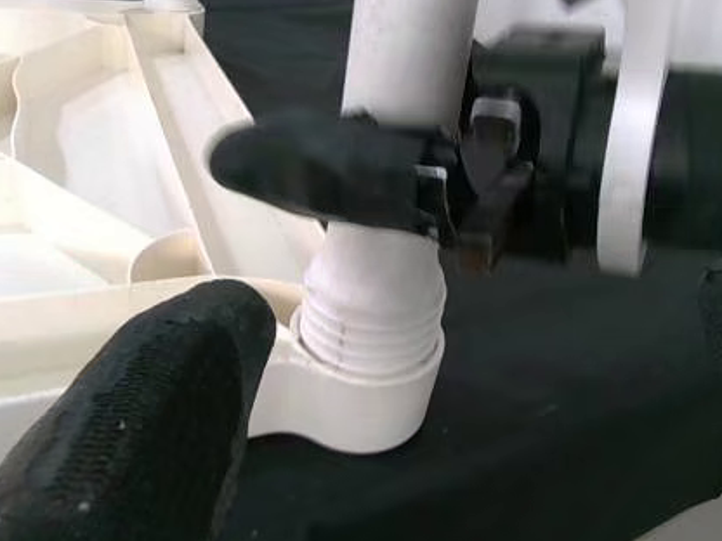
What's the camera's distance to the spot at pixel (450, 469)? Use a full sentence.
The range from the camera to the spot at pixel (450, 469) is 0.270m.

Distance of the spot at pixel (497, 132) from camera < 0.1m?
no

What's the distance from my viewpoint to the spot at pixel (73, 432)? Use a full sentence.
Seen from the camera, the spot at pixel (73, 432) lies at a depth of 0.069m.

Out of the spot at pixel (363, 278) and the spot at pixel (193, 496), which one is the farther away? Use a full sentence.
From the camera's viewpoint, the farther of the spot at pixel (363, 278) and the spot at pixel (193, 496) is the spot at pixel (363, 278).

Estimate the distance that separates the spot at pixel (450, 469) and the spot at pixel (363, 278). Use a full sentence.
The actual distance between the spot at pixel (450, 469) and the spot at pixel (363, 278) is close to 0.085m.

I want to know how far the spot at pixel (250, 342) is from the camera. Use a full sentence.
The distance between the lens and the spot at pixel (250, 342) is 0.095m.

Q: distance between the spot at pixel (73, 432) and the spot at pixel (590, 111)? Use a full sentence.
In the real scene, the spot at pixel (73, 432) and the spot at pixel (590, 111) are separated by 0.144m, point to point.

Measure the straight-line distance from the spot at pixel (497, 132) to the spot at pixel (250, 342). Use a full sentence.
The distance separating the spot at pixel (497, 132) and the spot at pixel (250, 342) is roughly 0.107m.

